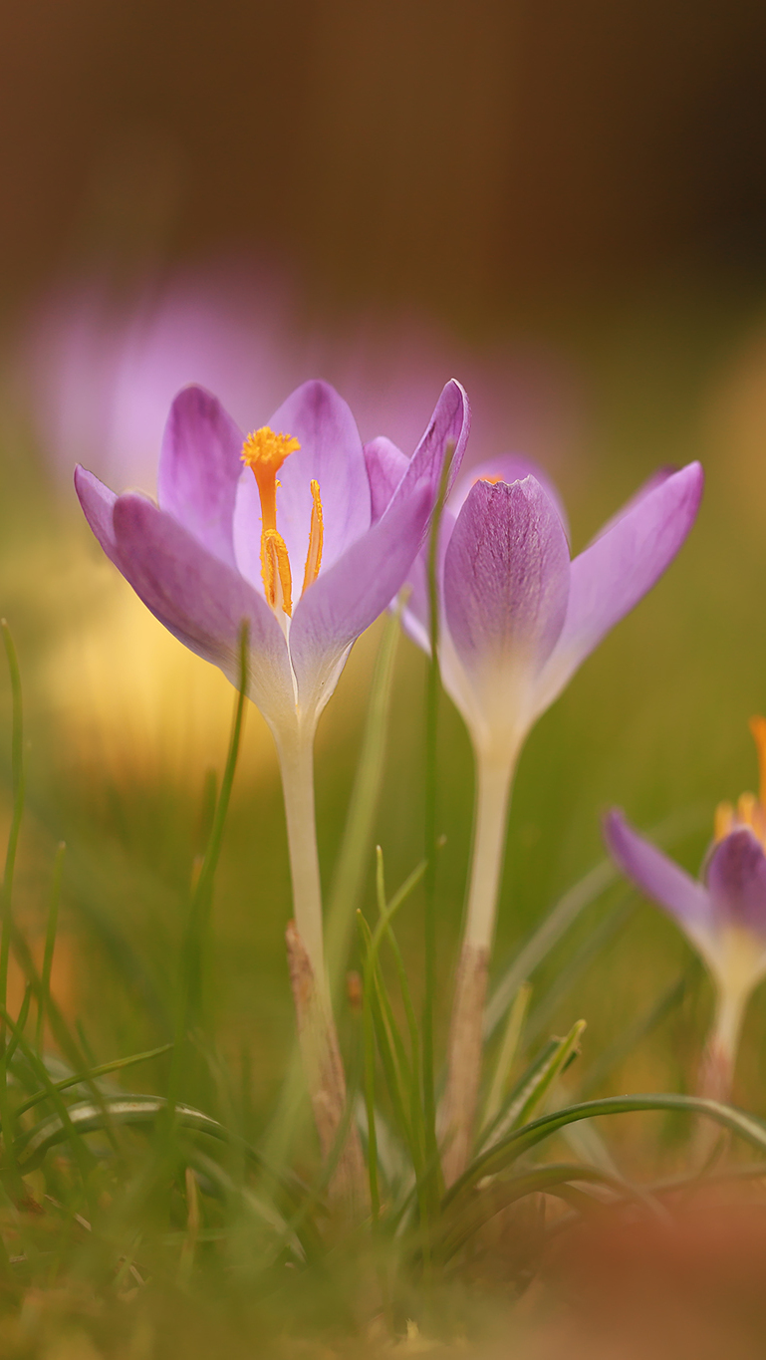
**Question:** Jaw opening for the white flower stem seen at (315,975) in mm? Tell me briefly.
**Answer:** Maybe 4 mm.

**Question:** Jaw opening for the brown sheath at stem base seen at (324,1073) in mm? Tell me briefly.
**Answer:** Maybe 4 mm.

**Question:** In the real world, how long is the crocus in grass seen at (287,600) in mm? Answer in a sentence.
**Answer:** It comes to about 102 mm.

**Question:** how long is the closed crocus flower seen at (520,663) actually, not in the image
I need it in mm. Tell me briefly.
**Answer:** Around 96 mm long.

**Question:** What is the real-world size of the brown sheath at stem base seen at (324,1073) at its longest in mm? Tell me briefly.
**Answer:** 38 mm or so.

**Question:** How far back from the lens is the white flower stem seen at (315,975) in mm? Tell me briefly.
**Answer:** 179 mm.

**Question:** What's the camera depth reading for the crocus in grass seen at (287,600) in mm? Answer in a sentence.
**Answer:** The crocus in grass seen at (287,600) sits about 188 mm away.

